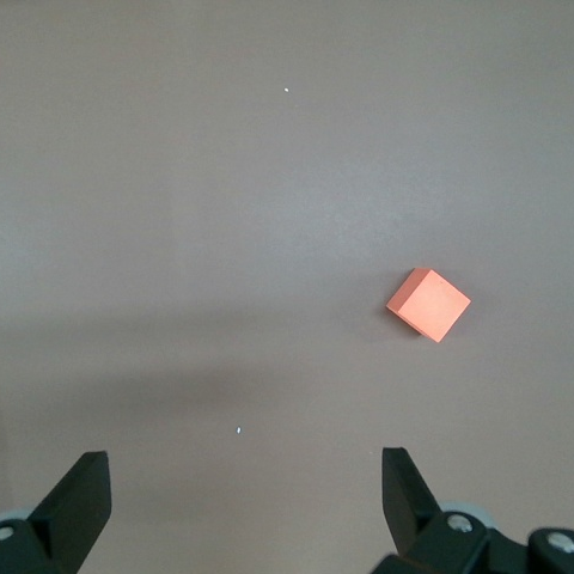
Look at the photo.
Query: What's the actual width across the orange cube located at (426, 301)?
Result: 7.2 centimetres
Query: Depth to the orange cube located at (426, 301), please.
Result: 52.0 centimetres
